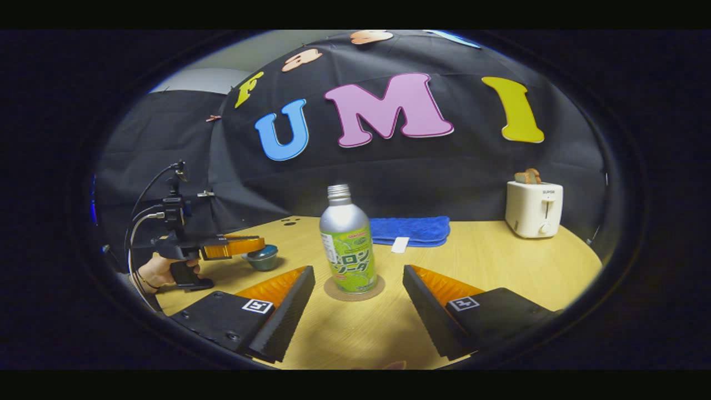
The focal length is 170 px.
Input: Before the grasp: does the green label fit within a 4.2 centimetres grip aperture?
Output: no
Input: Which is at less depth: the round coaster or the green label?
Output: the green label
